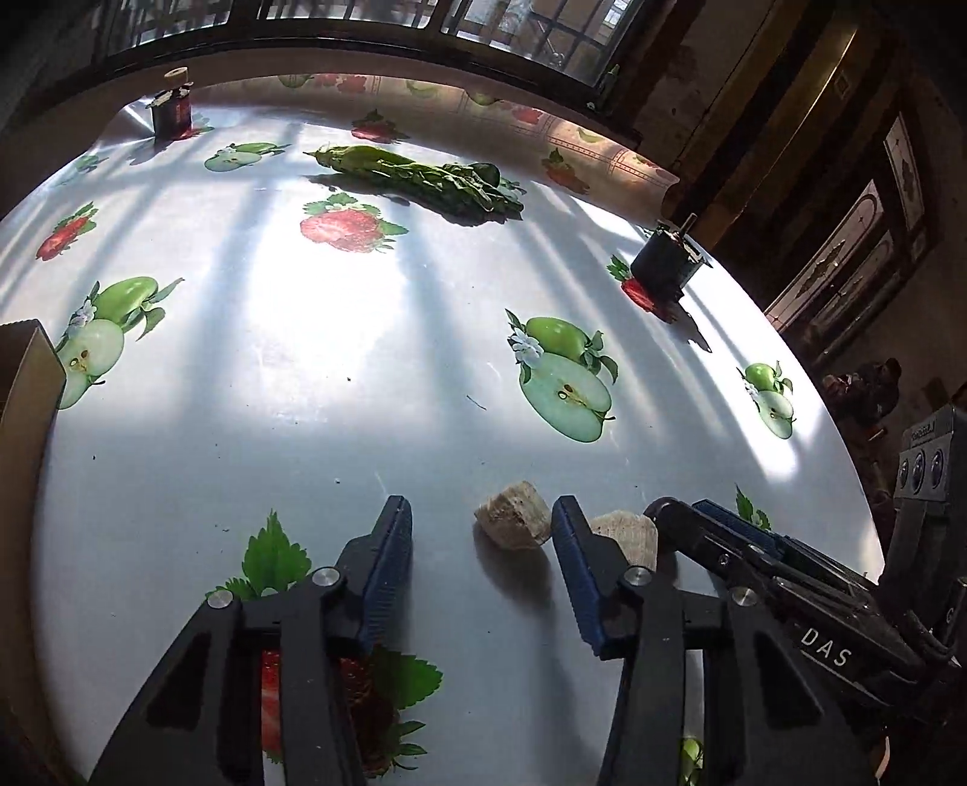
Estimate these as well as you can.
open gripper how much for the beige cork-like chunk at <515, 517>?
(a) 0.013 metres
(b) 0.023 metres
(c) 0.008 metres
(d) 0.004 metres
b

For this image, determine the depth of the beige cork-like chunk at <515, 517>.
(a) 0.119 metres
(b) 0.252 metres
a

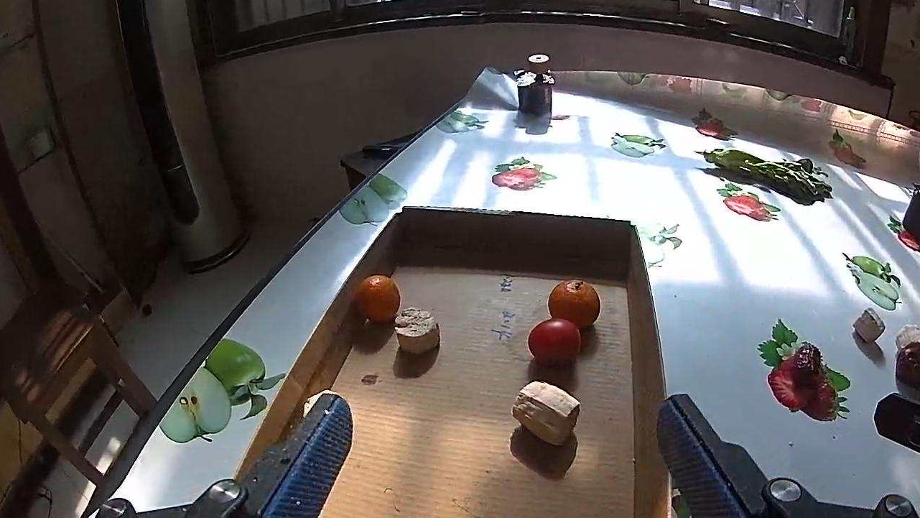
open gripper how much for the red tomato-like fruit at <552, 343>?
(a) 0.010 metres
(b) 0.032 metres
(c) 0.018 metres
b

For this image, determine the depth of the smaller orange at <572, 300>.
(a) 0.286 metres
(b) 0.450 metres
a

